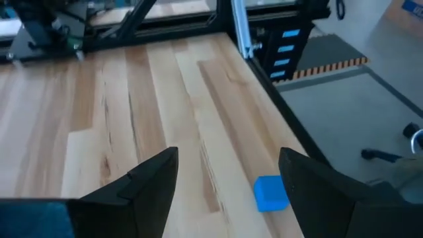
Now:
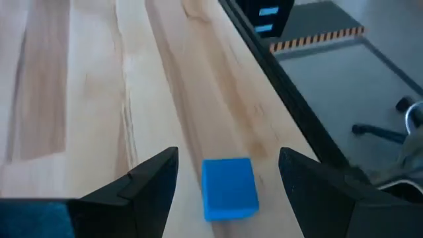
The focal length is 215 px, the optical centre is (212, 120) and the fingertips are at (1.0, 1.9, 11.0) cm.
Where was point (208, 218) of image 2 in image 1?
[260, 210]
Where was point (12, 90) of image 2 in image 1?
[131, 134]
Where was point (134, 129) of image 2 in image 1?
[210, 160]
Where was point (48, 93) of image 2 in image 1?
[153, 135]
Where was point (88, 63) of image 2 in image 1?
[173, 115]
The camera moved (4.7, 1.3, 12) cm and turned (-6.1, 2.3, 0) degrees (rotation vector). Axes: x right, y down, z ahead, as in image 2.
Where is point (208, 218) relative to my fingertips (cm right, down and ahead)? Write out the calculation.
Same point in image 1: (260, 210)
Lens distortion: small
Without the rotation = (260, 210) rotated by (6.1, -2.3, 0) degrees = (249, 184)
Disparity in x = 249 - 208 = 41 px
Pixels from centre = 249 - 212 = 37 px
Depth = (focal length * move right - pixels from centre * move ahead) / disparity = (215 * 4.7 - 37 * 12) / 41 = (1010.5 - 444) / 41 = 566.5 / 41 = 13.8 cm
Right of the camera = (x - centre x) * depth / focal length = (208 - 212) * 13.8 / 215 = -0.3 cm
Down from the camera = (y - centre y) * depth / focal length = (218 - 120) * 13.8 / 215 = 6.3 cm
From the fingertips = (right, down, depth) - fingertips = (-0.3, 6.3, 13.8) - (1.0, 1.9, 11.0) = (-1.3, 4.4, 2.8) cm
Is that point where the fingertips would close? no
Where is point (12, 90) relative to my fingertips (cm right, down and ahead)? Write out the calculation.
Same point in image 1: (131, 134)
Lens distortion: small
Without the rotation = (131, 134) rotated by (6.1, -2.3, 0) degrees = (121, 111)
Disparity in x = 121 - 12 = 109 px
Pixels from centre = 121 - 212 = -91 px
Depth = (focal length * move right - pixels from centre * move ahead) / disparity = (215 * 4.7 - (-91) * 12) / 109 = (1010.5 - (-1092)) / 109 = 2102.5 / 109 = 19.3 cm
Right of the camera: about -18.3 cm
Down from the camera: about -2.8 cm
From the fingertips = (right, down, depth) - fingertips = (-18.3, -2.8, 19.3) - (1.0, 1.9, 11.0) = (-19.3, -4.7, 8.3) cm
Is that point where the fingertips would close? no
